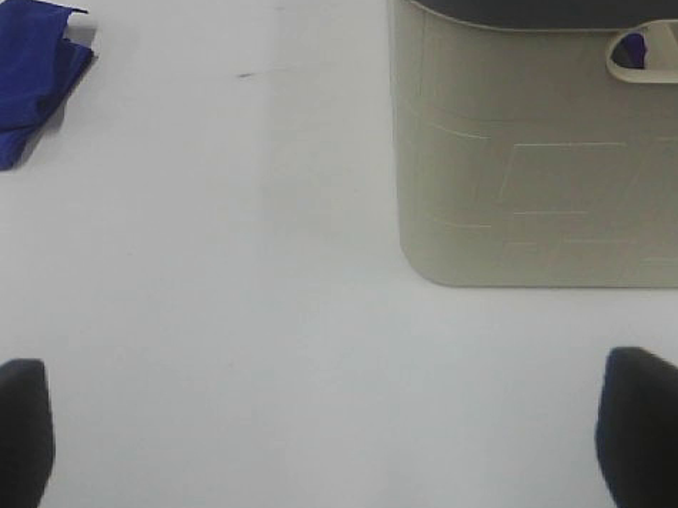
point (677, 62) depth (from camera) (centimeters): 53
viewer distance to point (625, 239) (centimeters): 38
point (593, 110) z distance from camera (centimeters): 29
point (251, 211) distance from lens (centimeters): 47
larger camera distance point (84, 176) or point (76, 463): point (84, 176)
